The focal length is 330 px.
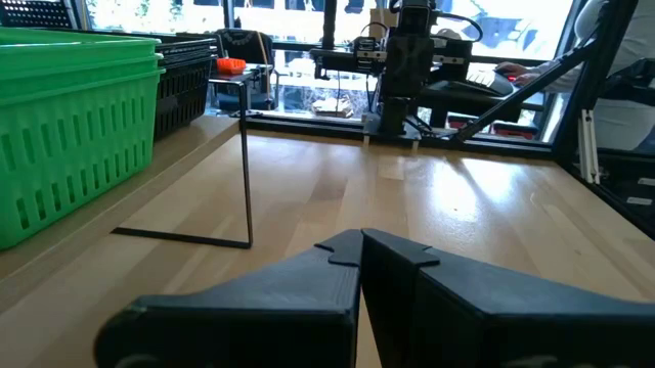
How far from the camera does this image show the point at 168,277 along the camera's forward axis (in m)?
0.328

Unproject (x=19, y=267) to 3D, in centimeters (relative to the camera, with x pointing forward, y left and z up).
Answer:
(11.8, 11.2, -2.9)

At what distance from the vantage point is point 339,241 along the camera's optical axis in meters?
0.092

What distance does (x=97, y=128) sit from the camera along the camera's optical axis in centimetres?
14.6

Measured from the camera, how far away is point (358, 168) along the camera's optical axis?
62.6cm

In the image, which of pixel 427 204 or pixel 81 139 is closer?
pixel 81 139

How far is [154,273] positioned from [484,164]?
0.627 m

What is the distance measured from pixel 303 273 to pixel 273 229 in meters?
0.364

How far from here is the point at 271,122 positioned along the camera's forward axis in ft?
2.711

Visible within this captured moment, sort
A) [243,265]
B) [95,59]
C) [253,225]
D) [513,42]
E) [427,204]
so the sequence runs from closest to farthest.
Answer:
[95,59], [243,265], [253,225], [427,204], [513,42]

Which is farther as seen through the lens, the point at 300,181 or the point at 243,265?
the point at 300,181

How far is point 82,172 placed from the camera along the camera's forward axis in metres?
0.145

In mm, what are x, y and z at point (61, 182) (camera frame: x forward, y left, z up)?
(135, 111, 2)

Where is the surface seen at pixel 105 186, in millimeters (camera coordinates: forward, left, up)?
(162, 111, 0)

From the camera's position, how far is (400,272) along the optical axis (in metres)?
0.073

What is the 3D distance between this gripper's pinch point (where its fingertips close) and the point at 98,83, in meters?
0.124

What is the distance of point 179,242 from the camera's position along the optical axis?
0.381 m

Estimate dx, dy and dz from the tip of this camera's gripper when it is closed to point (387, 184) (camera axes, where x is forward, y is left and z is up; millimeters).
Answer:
(457, -88, 24)

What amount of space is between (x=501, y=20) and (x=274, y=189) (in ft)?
11.718

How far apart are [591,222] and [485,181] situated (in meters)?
0.169

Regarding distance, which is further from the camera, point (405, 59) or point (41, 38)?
point (405, 59)

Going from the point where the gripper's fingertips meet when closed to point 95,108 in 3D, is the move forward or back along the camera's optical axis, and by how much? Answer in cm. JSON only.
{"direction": "forward", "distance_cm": 3.3}

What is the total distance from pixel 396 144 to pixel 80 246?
0.678 metres

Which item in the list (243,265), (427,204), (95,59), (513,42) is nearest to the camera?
(95,59)

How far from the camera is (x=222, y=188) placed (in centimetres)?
51.3

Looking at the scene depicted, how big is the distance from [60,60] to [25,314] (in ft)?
0.883

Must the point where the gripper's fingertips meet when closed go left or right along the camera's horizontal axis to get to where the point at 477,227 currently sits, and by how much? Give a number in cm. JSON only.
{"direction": "right", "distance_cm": 19.4}
